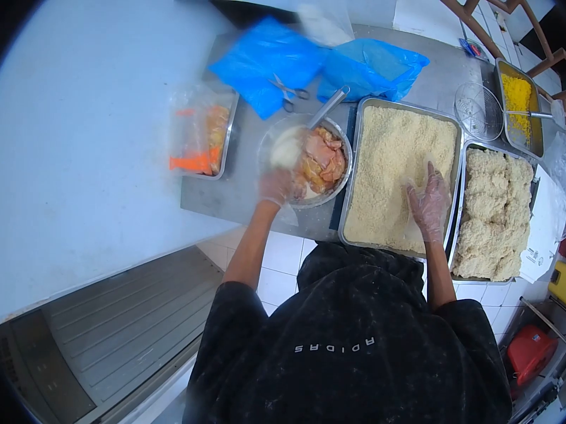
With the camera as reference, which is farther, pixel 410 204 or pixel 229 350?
pixel 410 204

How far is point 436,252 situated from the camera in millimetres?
356

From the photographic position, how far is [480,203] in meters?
0.371

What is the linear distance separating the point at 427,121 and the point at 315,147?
0.308m

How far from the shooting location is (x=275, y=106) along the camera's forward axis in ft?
1.926

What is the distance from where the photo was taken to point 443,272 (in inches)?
13.25

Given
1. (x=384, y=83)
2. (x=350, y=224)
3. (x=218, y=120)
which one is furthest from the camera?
(x=218, y=120)

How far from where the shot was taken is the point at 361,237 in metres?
0.531

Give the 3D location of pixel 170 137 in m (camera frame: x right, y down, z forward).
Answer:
(-0.359, -0.234, 0.592)

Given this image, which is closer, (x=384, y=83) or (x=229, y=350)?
(x=229, y=350)

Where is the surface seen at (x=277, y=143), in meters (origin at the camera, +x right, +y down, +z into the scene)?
(-0.015, -0.178, 0.548)

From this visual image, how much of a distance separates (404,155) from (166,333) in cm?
128.8

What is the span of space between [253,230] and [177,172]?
40.8cm

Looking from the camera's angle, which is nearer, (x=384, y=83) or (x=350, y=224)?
(x=384, y=83)

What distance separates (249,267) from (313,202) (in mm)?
221

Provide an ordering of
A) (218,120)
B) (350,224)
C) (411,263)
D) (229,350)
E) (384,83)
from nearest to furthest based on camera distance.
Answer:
(229,350) < (384,83) < (411,263) < (350,224) < (218,120)

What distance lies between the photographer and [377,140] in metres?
0.485

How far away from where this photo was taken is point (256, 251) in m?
0.413

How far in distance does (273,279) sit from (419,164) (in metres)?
1.272

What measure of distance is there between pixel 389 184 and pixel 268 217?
304 millimetres

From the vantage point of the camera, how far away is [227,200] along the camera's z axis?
2.218 feet

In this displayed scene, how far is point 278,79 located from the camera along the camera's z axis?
0.568 meters

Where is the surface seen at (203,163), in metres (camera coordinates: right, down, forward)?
(-0.250, -0.152, 0.632)
